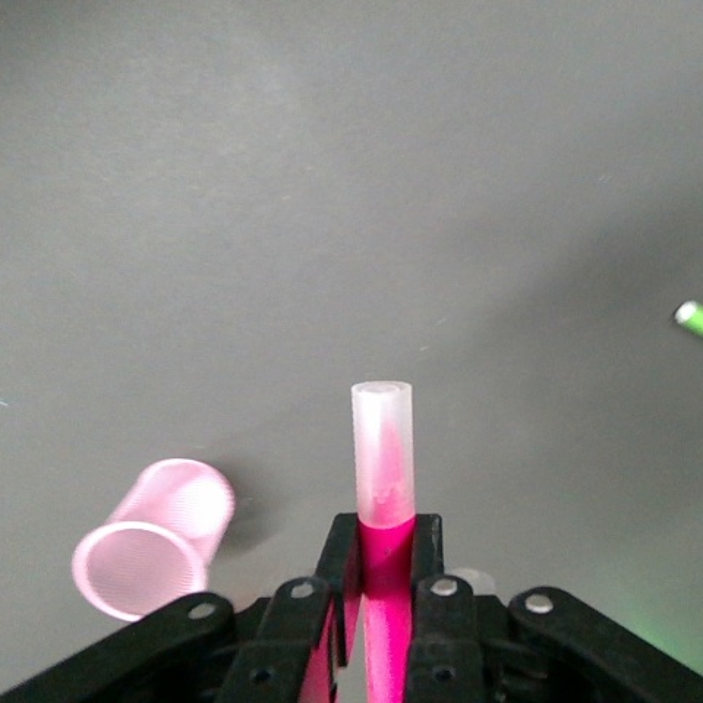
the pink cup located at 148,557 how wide 9.2 centimetres.
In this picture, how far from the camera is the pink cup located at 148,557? 46.3 centimetres.
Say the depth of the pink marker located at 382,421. 14.0 centimetres.
